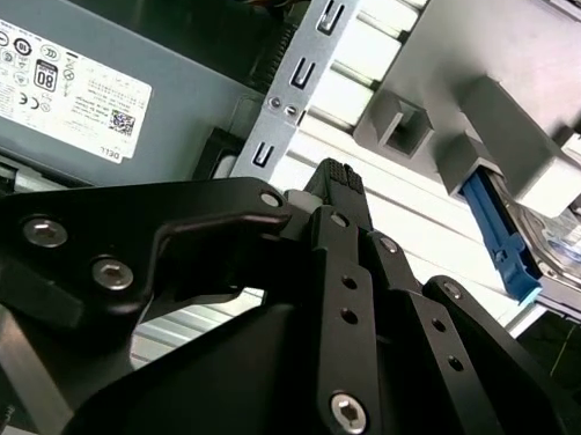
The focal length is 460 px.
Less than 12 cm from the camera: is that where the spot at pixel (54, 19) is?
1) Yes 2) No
2
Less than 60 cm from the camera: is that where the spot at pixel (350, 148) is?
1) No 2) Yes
2
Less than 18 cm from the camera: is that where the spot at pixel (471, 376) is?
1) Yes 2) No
1
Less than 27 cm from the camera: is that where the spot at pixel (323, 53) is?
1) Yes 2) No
1
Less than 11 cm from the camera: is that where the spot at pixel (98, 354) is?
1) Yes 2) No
1
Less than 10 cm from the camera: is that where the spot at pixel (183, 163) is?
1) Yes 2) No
2
